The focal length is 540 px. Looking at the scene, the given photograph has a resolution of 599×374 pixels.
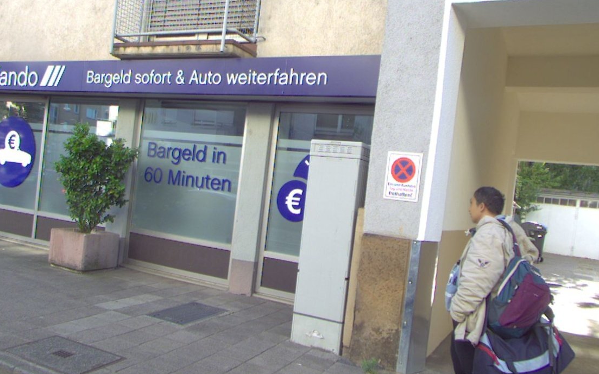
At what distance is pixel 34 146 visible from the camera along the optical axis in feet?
28.7

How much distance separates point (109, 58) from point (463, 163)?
213 inches

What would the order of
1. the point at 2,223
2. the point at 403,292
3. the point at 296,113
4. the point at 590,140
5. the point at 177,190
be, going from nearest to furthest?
1. the point at 403,292
2. the point at 296,113
3. the point at 177,190
4. the point at 2,223
5. the point at 590,140

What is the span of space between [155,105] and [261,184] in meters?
2.44

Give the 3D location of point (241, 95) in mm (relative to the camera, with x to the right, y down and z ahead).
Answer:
(-714, -1067, 6499)

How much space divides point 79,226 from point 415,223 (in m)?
4.76

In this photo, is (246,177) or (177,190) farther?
(177,190)

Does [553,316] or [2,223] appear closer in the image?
[553,316]

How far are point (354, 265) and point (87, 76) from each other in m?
5.02

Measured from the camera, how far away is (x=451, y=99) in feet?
15.6

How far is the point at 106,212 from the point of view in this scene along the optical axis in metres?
7.61

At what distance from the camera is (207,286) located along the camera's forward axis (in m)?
7.09

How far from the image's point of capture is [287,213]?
679 centimetres

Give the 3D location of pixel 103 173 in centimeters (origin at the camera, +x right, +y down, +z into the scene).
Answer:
(-275, -19, 736)

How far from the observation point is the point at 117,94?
24.5 feet

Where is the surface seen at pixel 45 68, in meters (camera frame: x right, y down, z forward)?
(-3.88, -1.74, 7.98)

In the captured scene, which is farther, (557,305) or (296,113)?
(296,113)

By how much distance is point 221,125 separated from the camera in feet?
33.9

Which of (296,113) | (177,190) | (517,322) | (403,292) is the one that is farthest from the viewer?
(177,190)

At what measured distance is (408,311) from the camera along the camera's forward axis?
458 cm

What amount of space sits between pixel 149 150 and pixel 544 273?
19.2ft

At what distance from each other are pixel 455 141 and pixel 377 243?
1.19m

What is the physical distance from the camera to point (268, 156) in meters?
6.88
